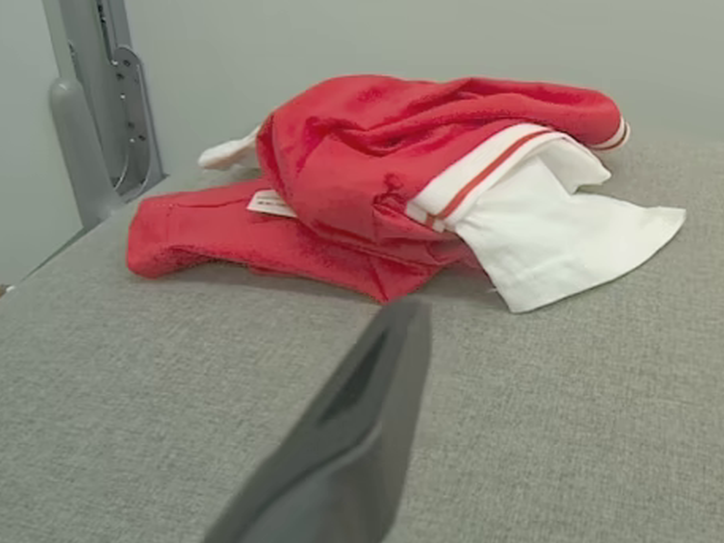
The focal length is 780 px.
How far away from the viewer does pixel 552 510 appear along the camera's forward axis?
0.244 meters

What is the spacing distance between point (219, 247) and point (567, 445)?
6.76 inches

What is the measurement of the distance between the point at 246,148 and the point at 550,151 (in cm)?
15.3

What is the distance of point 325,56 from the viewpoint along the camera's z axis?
90.8cm

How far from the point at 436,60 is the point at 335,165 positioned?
1.874 feet

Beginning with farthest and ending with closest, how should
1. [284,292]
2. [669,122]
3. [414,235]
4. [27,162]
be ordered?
[27,162], [669,122], [284,292], [414,235]

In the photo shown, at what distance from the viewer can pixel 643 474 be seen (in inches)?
9.82

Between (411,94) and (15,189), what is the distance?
1.895 feet

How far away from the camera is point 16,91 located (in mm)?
824

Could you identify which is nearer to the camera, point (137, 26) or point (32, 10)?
point (32, 10)

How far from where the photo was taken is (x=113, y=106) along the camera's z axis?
0.947m

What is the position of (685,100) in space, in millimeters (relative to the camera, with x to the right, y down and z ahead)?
(335, -182, 768)

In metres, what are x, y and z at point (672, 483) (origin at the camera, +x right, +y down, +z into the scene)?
(0.103, 0.072, 0.245)

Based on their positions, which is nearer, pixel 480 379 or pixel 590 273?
pixel 480 379

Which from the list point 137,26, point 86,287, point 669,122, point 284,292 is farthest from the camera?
point 137,26

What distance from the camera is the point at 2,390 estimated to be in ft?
1.061

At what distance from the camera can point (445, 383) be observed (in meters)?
0.294

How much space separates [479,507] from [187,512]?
91mm

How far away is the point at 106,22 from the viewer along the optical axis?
0.946m

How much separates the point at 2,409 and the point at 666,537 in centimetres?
23.8

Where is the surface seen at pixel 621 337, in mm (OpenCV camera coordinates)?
(106, 27, 306)

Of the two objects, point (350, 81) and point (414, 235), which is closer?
point (414, 235)

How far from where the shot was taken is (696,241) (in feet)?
1.192
